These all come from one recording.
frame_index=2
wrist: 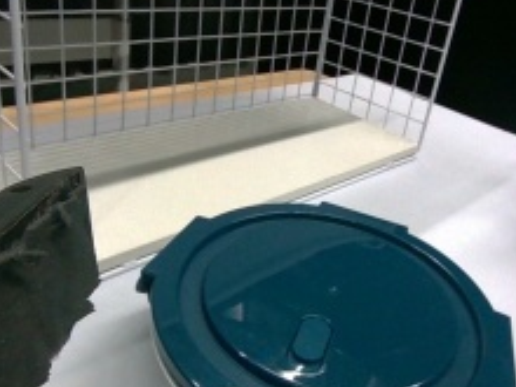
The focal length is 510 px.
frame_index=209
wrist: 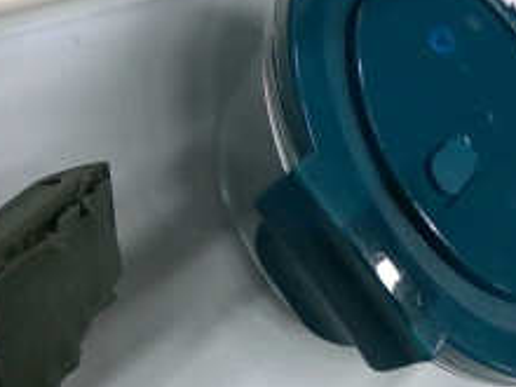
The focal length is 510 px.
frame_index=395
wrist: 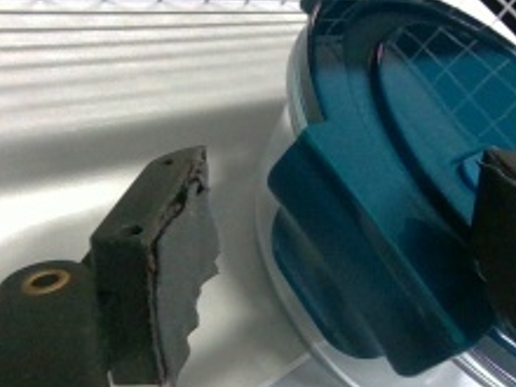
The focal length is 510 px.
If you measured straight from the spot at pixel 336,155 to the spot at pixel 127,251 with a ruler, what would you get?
4.1 cm
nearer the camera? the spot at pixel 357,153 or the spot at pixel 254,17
the spot at pixel 357,153
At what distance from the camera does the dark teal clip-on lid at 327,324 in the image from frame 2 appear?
19.6 cm
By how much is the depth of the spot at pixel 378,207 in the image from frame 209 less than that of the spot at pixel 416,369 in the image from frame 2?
7.1 cm
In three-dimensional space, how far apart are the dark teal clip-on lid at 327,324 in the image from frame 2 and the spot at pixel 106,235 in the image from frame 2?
17.6 cm
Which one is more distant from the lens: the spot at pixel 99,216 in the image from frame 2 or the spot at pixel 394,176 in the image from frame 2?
the spot at pixel 394,176 in the image from frame 2
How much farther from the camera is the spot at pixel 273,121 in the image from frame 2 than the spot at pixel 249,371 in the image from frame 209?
37.3 cm
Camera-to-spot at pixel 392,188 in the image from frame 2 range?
46.1 cm
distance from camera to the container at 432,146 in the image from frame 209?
12.8 cm
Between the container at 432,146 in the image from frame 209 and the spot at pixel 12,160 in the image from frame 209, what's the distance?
11.1 cm
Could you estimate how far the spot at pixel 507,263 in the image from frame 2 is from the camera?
37.6 cm
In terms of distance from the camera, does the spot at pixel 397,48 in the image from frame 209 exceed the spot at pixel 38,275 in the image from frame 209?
yes
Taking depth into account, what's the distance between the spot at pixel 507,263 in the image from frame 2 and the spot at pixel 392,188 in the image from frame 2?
12.2 cm
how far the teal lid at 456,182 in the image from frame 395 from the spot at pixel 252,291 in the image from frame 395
7.3 cm
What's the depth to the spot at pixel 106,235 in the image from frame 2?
32.4 cm
